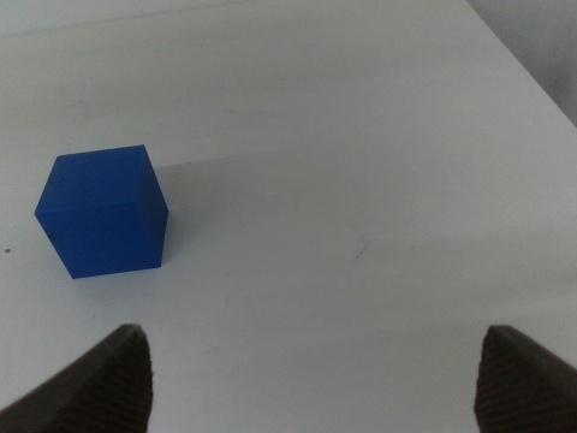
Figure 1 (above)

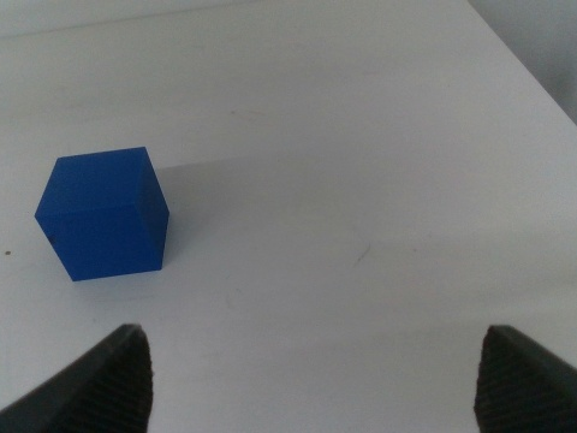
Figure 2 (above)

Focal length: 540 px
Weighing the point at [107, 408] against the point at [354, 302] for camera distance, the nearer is the point at [107, 408].
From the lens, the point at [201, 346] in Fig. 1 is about twenty-seven centimetres away.
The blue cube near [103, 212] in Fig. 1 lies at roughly twenty-eight centimetres from the camera.
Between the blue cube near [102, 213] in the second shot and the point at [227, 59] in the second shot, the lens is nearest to the blue cube near [102, 213] in the second shot.
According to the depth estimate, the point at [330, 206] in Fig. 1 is thirty-four centimetres from the camera.
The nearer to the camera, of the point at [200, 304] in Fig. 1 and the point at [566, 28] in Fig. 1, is the point at [200, 304] in Fig. 1.
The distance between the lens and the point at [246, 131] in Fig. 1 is forty-one centimetres.
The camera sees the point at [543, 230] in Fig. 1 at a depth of thirty centimetres.
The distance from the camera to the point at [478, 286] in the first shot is twenty-eight centimetres.
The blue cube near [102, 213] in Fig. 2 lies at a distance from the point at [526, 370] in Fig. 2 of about twenty-three centimetres.
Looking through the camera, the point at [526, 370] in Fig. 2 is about ten centimetres away.
